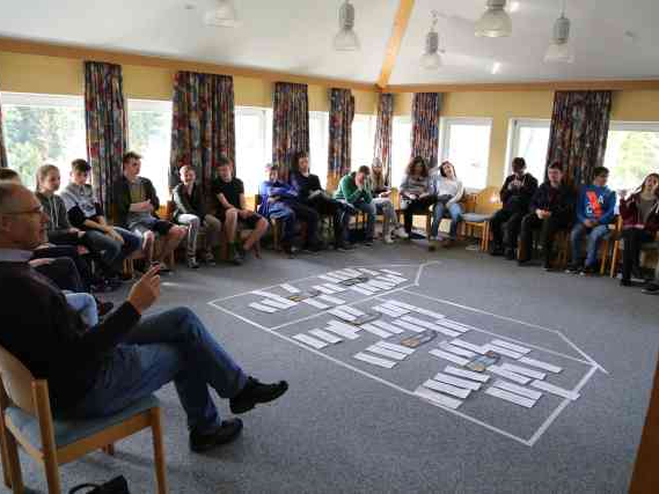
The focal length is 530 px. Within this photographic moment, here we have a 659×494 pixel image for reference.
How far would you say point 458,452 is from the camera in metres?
2.69

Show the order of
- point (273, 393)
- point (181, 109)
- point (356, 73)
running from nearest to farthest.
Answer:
1. point (273, 393)
2. point (181, 109)
3. point (356, 73)

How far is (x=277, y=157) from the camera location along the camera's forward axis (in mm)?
7635

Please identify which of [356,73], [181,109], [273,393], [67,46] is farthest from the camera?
[356,73]

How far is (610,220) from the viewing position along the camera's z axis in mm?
6380

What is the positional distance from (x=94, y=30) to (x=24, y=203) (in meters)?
4.16

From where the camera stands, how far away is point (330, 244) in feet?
24.3

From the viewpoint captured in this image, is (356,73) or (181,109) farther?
(356,73)

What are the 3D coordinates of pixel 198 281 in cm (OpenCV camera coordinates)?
(-136, 36, 553)

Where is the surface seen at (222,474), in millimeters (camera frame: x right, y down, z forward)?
(-496, 1063, 2473)

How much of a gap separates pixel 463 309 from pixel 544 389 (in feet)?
5.11

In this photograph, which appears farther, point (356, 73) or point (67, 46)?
point (356, 73)

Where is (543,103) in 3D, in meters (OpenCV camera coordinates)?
(3.03, -2.03, 7.36)

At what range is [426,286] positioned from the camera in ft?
18.4

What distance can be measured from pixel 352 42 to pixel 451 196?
11.0 ft

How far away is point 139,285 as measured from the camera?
2.05m

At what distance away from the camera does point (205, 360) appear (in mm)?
2450

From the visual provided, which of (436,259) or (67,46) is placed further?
(436,259)

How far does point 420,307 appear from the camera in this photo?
16.0 feet

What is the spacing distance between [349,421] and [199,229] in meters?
3.83

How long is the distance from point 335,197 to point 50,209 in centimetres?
401

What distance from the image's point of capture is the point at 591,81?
6.76 meters

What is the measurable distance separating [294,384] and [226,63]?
4.83m
